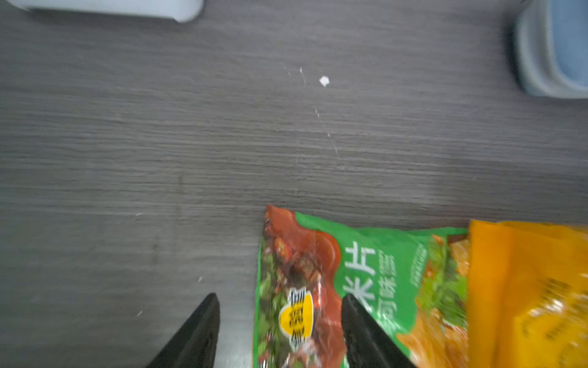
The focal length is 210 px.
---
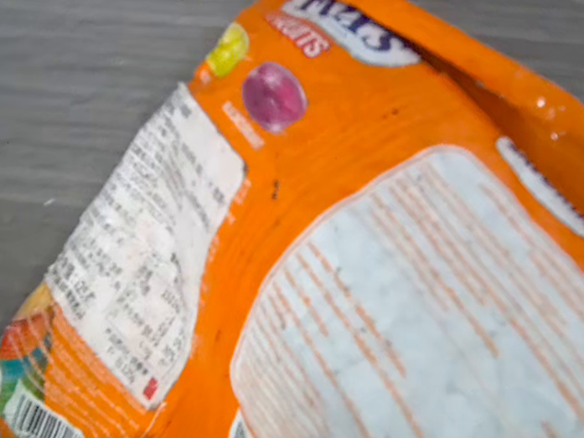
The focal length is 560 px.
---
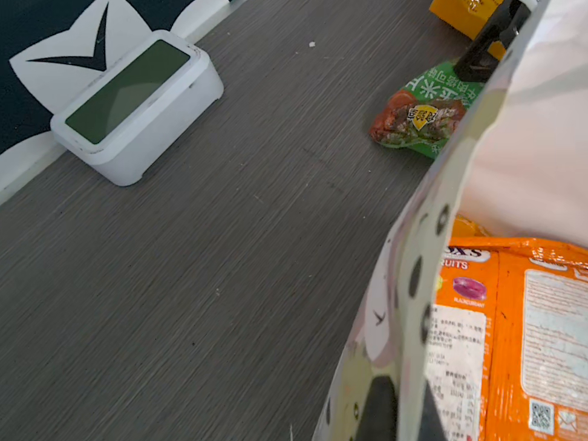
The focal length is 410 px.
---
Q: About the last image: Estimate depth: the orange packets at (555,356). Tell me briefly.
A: It's about 193 mm away.
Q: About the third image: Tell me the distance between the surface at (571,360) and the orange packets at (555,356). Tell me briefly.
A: That's roughly 9 mm.
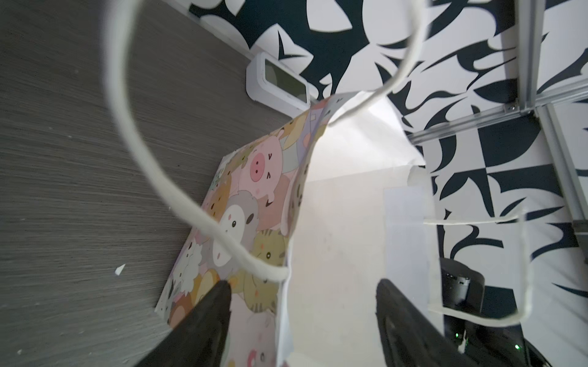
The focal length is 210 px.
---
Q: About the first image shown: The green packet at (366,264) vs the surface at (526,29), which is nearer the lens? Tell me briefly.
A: That's the green packet at (366,264).
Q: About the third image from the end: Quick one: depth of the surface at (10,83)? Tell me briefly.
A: Somewhere near 161 mm.
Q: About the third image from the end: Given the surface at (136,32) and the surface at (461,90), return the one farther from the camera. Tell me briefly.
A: The surface at (136,32) is deeper.
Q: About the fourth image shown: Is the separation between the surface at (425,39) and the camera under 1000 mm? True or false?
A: true
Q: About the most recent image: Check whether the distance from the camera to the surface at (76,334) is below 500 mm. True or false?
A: true
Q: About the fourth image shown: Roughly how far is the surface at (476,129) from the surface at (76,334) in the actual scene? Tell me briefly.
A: 974 mm or so.
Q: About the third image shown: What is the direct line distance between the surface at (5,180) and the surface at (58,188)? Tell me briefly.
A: roughly 69 mm
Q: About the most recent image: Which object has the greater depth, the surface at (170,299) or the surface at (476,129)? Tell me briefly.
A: It would be the surface at (476,129).
